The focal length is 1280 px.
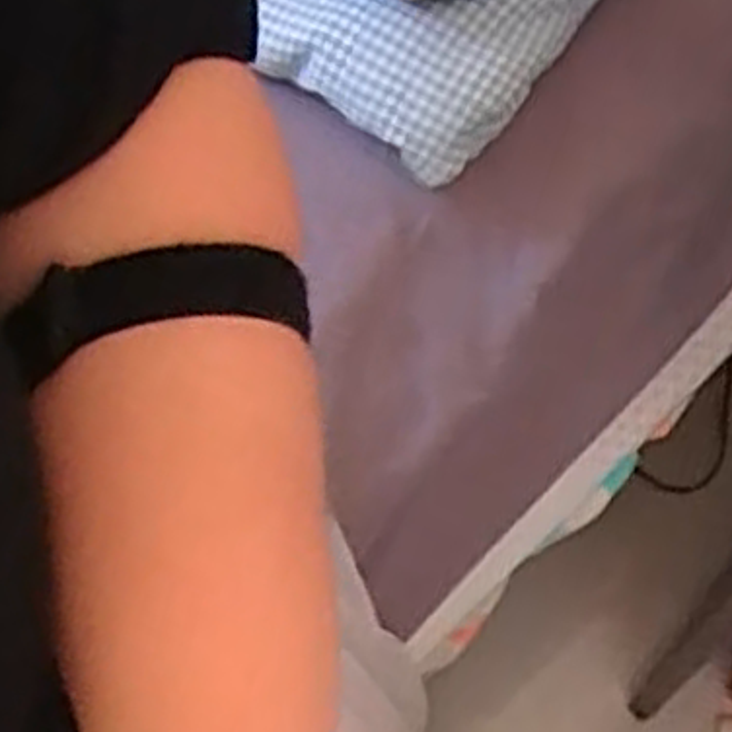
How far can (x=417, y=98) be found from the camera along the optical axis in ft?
2.206

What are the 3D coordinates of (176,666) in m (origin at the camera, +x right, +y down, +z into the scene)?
(-0.036, 0.056, 0.245)

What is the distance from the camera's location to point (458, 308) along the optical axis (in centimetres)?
69.8

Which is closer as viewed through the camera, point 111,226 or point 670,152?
point 111,226

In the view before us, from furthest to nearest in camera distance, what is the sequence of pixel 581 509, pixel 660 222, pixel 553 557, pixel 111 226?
pixel 553 557
pixel 581 509
pixel 660 222
pixel 111 226

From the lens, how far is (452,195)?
68.1 cm

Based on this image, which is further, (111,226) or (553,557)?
(553,557)

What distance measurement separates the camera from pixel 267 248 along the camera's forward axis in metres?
0.316

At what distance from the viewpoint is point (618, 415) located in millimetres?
773

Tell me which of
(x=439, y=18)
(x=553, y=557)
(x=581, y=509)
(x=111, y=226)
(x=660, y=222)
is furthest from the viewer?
(x=553, y=557)

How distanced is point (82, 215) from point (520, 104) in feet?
1.427

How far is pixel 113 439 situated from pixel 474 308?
0.446 meters

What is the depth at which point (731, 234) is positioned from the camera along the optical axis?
77.3cm

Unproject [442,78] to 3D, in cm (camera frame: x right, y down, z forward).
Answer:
(4.1, -15.3, 67.3)

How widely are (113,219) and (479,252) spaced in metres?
0.415

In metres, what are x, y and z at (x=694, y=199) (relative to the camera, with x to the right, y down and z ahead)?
(0.192, -0.098, 0.747)

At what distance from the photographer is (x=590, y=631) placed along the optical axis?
134.5 centimetres

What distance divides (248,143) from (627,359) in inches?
18.81

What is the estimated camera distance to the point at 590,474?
803mm

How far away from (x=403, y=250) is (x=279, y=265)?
1.194ft

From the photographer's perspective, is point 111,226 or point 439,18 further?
point 439,18

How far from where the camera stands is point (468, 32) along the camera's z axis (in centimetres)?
66.6

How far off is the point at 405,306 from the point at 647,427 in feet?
0.700
